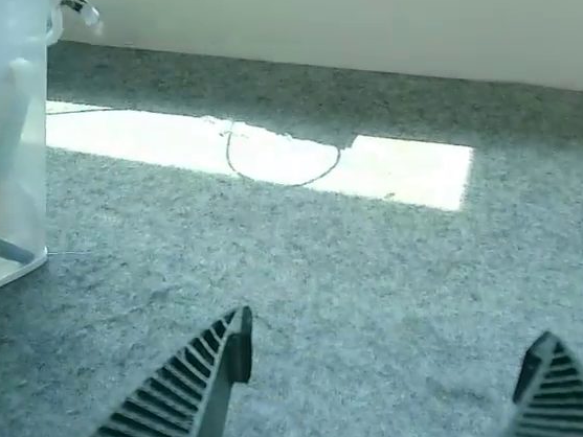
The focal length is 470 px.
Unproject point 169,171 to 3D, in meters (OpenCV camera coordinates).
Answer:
(-0.099, -0.037, 0.380)

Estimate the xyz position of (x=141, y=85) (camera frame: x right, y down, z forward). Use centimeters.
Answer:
(-14.7, -13.1, 46.5)

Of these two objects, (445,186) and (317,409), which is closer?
(317,409)

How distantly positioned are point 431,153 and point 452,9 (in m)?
0.14

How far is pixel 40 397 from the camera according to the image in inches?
10.06

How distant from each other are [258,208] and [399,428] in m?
0.18

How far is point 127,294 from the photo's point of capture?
30.1 centimetres

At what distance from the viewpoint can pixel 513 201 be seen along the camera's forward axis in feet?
1.17

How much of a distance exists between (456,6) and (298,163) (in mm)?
203

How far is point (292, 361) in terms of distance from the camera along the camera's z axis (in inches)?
10.63

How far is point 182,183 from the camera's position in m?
0.37

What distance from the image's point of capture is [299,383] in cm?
26.1

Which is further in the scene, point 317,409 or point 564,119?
point 564,119

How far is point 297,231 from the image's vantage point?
0.34m

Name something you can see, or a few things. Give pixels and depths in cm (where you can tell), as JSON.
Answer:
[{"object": "pale wall", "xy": [360, 19], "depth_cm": 44.9}, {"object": "thin cable", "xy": [316, 178]}]

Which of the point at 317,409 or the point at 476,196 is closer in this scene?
the point at 317,409

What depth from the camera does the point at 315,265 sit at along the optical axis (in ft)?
1.04

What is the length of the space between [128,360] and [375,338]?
5.70 inches
